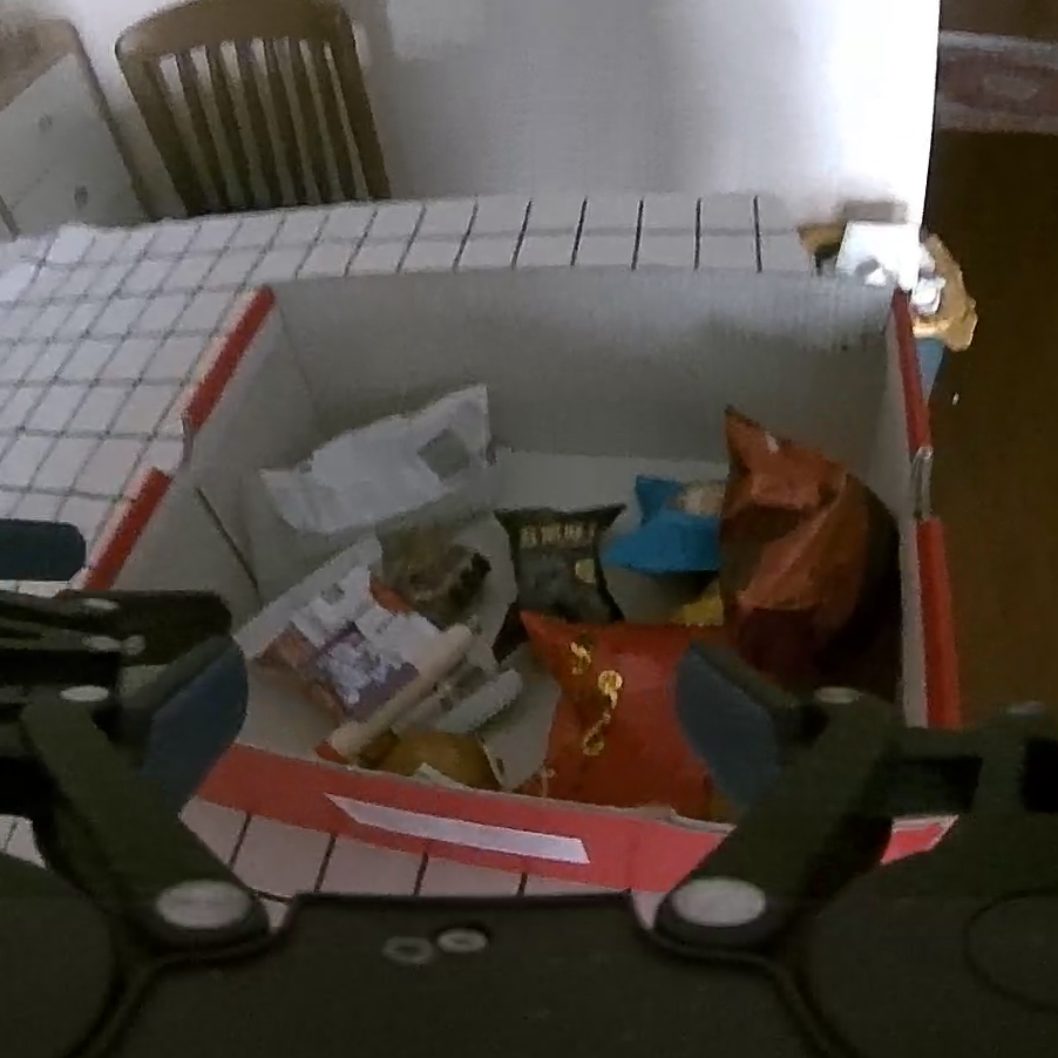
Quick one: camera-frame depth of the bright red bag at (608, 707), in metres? Around 0.262 m
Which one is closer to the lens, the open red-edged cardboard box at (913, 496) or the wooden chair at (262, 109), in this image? The open red-edged cardboard box
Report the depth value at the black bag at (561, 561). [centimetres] Around 34.8 cm
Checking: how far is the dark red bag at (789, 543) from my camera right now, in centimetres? Around 25.5 cm
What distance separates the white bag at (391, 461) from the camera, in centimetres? Around 40.0 cm
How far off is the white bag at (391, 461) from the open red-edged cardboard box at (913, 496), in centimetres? Around 23.1 cm
